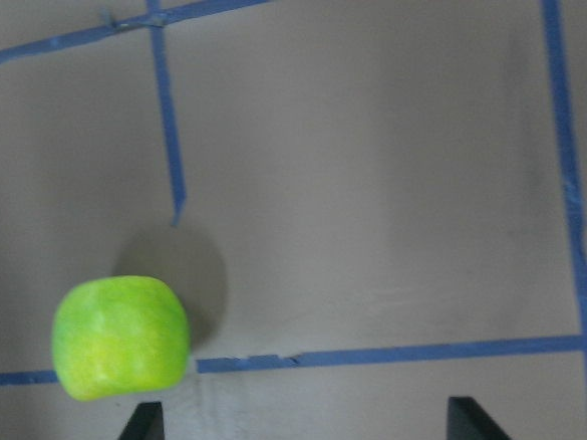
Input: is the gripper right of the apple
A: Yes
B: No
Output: A: Yes
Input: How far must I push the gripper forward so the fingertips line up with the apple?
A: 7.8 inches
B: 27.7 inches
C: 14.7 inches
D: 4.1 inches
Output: D: 4.1 inches
